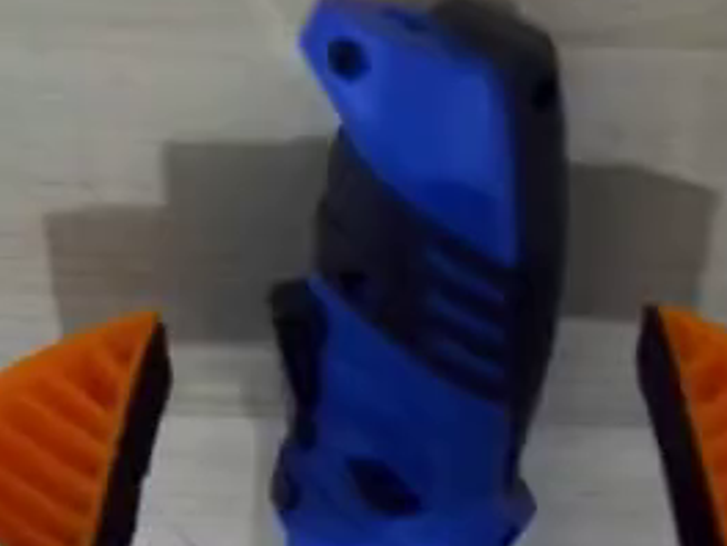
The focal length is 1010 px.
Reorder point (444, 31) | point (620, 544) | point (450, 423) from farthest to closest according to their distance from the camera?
point (620, 544), point (450, 423), point (444, 31)

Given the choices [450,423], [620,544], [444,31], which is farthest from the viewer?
[620,544]

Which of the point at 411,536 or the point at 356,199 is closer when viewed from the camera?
the point at 356,199

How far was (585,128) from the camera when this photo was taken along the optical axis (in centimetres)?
20.1

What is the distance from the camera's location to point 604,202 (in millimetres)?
209

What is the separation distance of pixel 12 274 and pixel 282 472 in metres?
0.07

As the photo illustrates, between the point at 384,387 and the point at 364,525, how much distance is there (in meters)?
0.03

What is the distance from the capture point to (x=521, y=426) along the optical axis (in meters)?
0.20

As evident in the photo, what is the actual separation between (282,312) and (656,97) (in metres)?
0.08

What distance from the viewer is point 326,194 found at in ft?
0.60

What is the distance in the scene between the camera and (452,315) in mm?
181

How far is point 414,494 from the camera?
0.20m

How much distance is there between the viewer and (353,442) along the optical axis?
19.6cm

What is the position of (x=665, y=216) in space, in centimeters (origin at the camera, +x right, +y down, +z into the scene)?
(6.3, -1.2, 21.0)

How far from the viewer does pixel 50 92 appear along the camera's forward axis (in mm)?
200

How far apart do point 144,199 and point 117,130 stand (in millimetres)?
16

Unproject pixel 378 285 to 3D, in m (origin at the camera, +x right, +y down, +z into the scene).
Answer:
(0.003, 0.002, 0.181)

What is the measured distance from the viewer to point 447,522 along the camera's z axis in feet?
0.66

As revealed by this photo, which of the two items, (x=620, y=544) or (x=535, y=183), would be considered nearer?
(x=535, y=183)

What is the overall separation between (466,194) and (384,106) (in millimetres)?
21

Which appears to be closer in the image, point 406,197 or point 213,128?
point 406,197

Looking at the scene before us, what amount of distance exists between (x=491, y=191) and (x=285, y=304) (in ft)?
0.16

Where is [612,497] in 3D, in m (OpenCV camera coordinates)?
(0.062, 0.056, 0.249)
